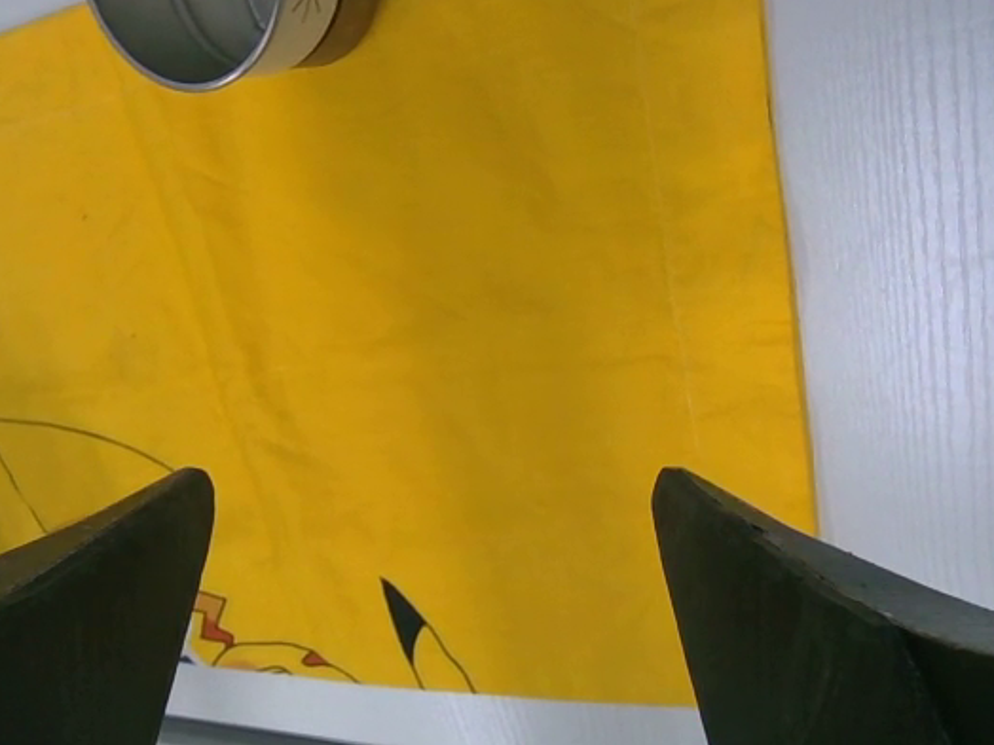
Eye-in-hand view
the metal cup at pixel column 207, row 0 offset from fingertips along pointing direction (m): 0.202
fingertip plane to the yellow cloth at pixel column 435, row 285 (m): 0.159
the metal cup at pixel column 207, row 0 lateral side relative to the gripper: left
